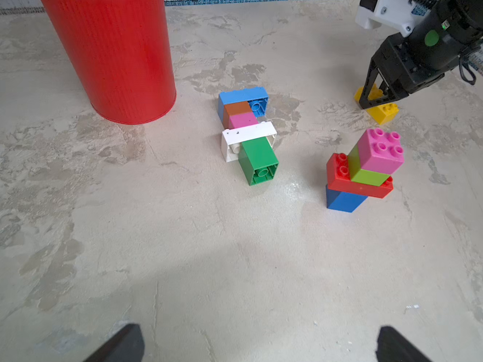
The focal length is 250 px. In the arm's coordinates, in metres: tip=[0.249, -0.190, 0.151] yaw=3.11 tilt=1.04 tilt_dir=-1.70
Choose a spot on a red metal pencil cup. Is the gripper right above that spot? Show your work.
Red metal pencil cup: at (109, 22)
Where the gripper would land: (235, 351)
Gap right in the image: about -0.132 m
Gap up in the image: about 0.229 m
Image right, in the arm's axes = (cos(yaw), sin(yaw)) = (cos(3.11), sin(3.11)) = (-1.000, 0.032)
Image up, in the arm's axes = (-sin(yaw), cos(yaw)) = (-0.032, -1.000)
Move = gap right * image right + gap up * image up = -0.132 * (-1.000, 0.032) + 0.229 * (-0.032, -1.000) = (0.125, -0.233) m
Target = tip + move = (0.249, -0.190) + (0.125, -0.233) = (0.374, -0.423) m
Length of the move = sqrt(0.125^2 + (-0.233)^2) = 0.264 m
Lined up (within 0.02 m)? 0.264 >= 0.02, so no
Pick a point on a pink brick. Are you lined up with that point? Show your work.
Pink brick: at (381, 157)
Where the gripper would land: (235, 351)
Gap right in the image: about 0.116 m
Gap up in the image: about 0.139 m
Image right, in the arm's axes = (cos(yaw), sin(yaw)) = (cos(3.11), sin(3.11)) = (-1.000, 0.032)
Image up, in the arm's axes = (-sin(yaw), cos(yaw)) = (-0.032, -1.000)
Move = gap right * image right + gap up * image up = 0.116 * (-1.000, 0.032) + 0.139 * (-0.032, -1.000) = (-0.120, -0.135) m
Target = tip + move = (0.249, -0.190) + (-0.120, -0.135) = (0.129, -0.325) m
Length of the move = sqrt((-0.120)^2 + (-0.135)^2) = 0.181 m
Lined up (within 0.02 m)? 0.181 >= 0.02, so no
